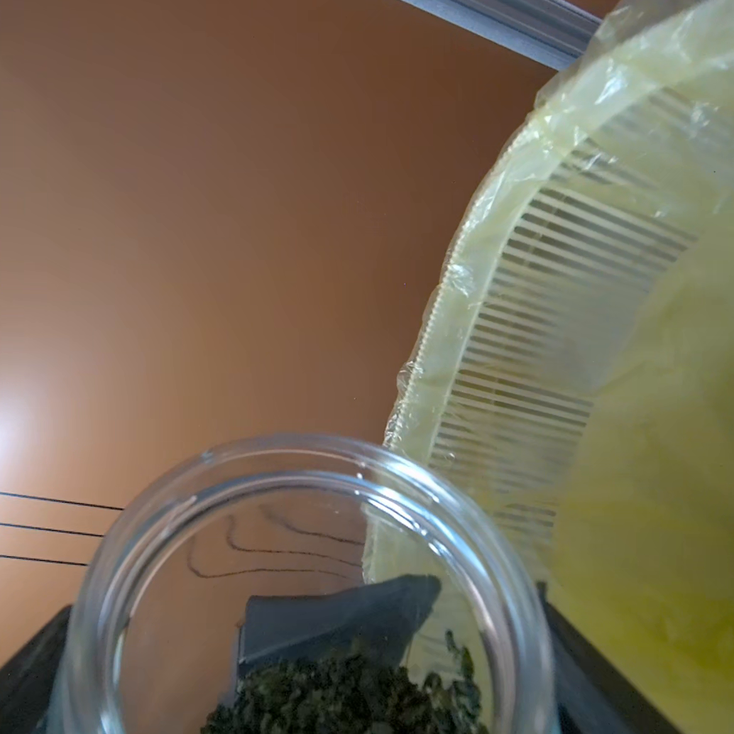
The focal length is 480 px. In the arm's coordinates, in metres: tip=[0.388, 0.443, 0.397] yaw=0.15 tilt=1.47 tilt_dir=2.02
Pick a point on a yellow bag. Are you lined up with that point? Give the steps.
Yellow bag: pixel (714, 307)
Going straight down, the gripper lands at: (307, 630)
Error right in the picture ≈ 0.024 m
Error up in the picture ≈ 0.149 m
Picture right, in the arm's axes = (cos(yaw), sin(yaw)) = (cos(0.15), sin(0.15)) = (0.989, 0.149)
Picture up, in the arm's axes = (-sin(yaw), cos(yaw)) = (-0.149, 0.989)
Move = error right * picture right + error up * picture up = 0.024 * (0.989, 0.149) + 0.149 * (-0.149, 0.989) = (0.002, 0.151) m
Goal = tip + move = (0.388, 0.443) + (0.002, 0.151) = (0.390, 0.594) m
Distance to move = sqrt(0.002^2 + 0.151^2) = 0.151 m
Lined up (within 0.02 m)? 0.151 >= 0.02, so no
